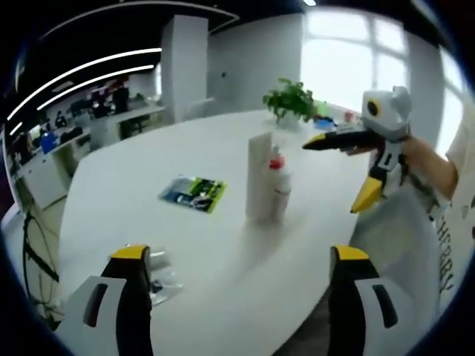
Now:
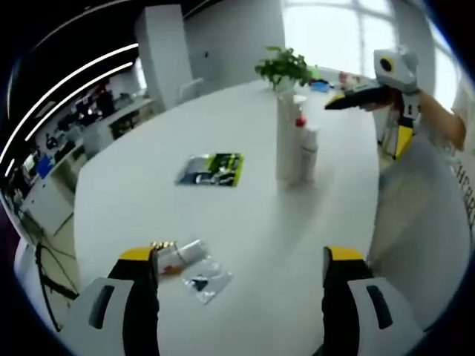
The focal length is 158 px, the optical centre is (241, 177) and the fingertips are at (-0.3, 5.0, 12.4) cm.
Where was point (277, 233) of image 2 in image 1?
[234, 263]
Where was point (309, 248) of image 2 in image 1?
[262, 281]
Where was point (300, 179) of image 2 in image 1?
[269, 217]
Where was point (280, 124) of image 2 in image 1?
[252, 164]
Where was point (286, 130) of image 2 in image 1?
[259, 170]
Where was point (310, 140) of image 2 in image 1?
[282, 183]
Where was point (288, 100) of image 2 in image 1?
[266, 143]
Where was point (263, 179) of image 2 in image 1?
[236, 211]
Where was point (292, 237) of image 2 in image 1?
[248, 269]
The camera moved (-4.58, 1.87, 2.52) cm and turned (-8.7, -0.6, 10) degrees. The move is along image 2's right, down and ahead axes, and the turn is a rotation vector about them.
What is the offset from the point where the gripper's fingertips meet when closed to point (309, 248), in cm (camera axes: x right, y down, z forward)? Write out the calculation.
Match in image 1: (262, 281)
Lens distortion: too large to triangulate
Estimated depth ≈ 21.1 cm
Right of the camera ≈ 10.5 cm
Down from the camera ≈ 10.9 cm
From the fingertips = (right, down, depth) − fingertips = (10.5, 10.9, 21.1) − (-0.3, 5.0, 12.4) = (10.8, 5.9, 8.7) cm
Is that point where the fingertips would close? no
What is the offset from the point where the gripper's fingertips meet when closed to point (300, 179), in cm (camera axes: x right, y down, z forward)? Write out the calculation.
Match in image 1: (269, 217)
Lens distortion: small
Corrected for the turn = (269, 217) rotated by (8.7, 0.6, -10) degrees = (274, 187)
Disparity in x = 274 − 300 = -26 px
Pixels from centre = 274 − 241 = 33 px
Depth = (focal length × move right − pixels from centre × move ahead) / disparity = (158 × (-4.58) − 33 × 2.52) / (-26) = (-723.64 − 83.16) / (-26) = -806.8 / (-26) = 31.0 cm
Right of the camera ≈ 12.2 cm
Down from the camera ≈ 0.3 cm
From the fingertips = (right, down, depth) − fingertips = (12.2, 0.3, 31.0) − (-0.3, 5.0, 12.4) = (12.5, -4.7, 18.6) cm
Is that point where the fingertips would close? no
